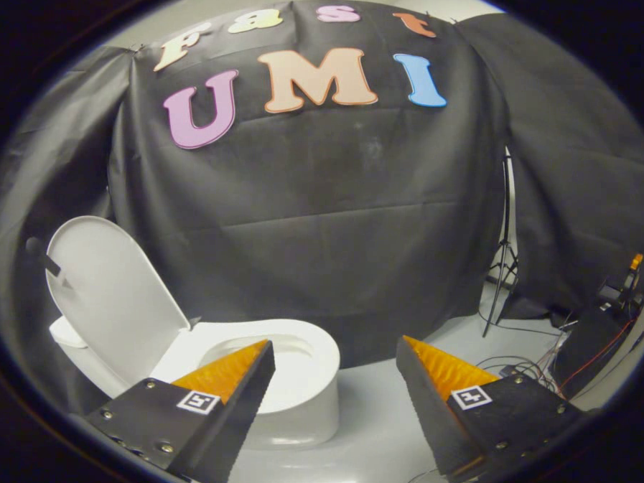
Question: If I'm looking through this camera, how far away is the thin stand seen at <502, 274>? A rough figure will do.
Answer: 90 centimeters

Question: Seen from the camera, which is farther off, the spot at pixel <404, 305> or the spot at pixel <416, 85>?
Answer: The spot at pixel <404, 305>

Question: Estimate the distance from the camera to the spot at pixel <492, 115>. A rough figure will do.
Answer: 62 centimeters

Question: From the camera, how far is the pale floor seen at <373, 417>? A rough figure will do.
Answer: 54 centimeters

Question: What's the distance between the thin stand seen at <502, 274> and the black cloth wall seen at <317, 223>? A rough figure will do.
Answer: 95 centimeters

